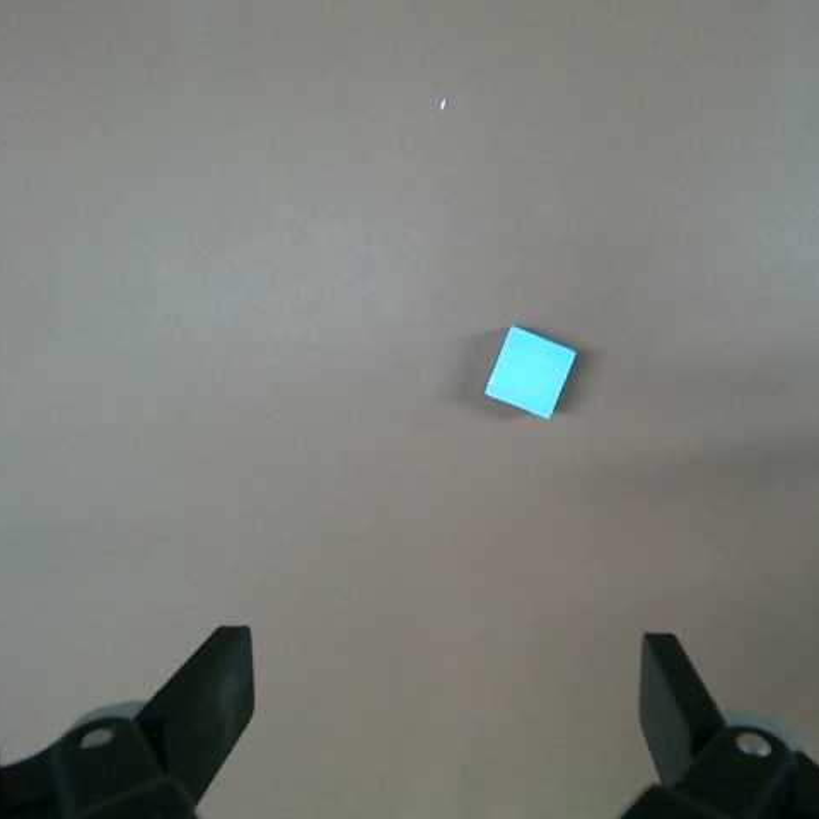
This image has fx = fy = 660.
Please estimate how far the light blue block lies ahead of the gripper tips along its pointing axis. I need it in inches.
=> 15.7in.
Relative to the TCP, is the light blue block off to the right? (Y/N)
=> Y.
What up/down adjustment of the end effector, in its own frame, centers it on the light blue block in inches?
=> 2.6in up.
